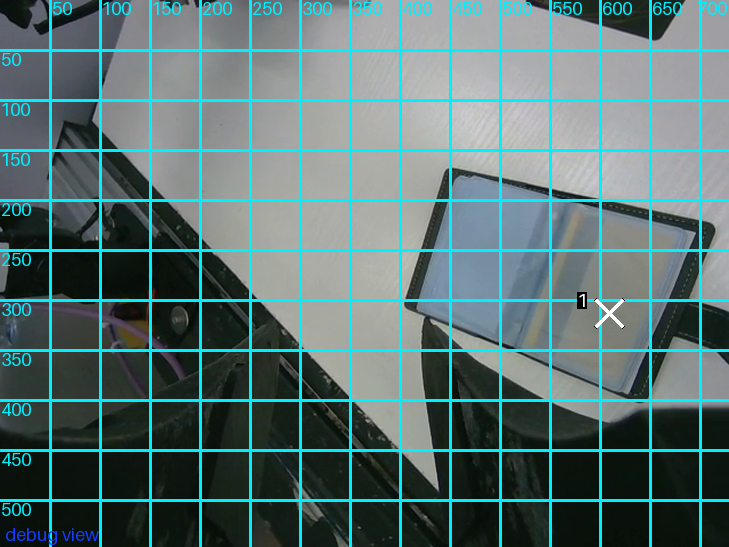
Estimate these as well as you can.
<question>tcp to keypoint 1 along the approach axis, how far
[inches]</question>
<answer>roughly 2.5 inches</answer>
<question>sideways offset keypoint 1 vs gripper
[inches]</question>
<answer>5.7 inches to the right</answer>
